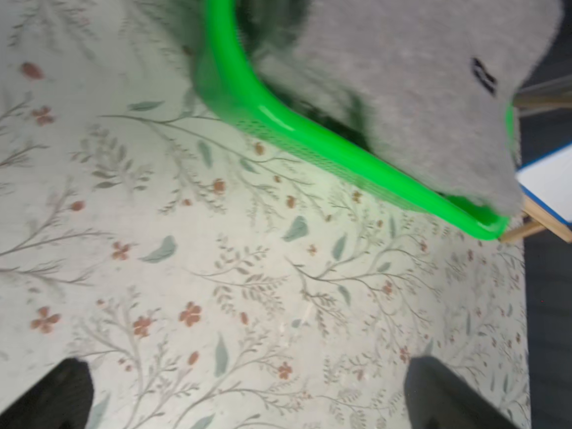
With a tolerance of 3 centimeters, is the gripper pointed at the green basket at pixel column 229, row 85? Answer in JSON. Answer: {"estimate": false}
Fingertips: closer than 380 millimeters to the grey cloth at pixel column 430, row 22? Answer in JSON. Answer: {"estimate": true}
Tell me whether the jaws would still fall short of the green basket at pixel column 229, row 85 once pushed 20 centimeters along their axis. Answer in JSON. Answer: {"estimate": false}
